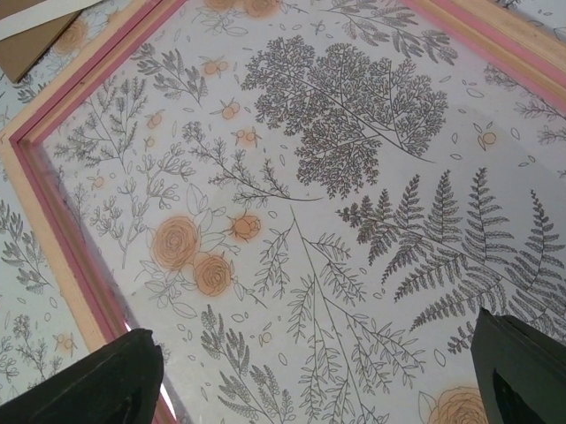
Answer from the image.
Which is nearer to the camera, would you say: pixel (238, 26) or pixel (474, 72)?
Pixel (474, 72).
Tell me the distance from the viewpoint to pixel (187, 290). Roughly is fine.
The camera is 264 millimetres from pixel (187, 290).
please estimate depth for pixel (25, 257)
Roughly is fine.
That's 328 millimetres.
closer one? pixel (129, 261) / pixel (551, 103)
Pixel (551, 103) is nearer.
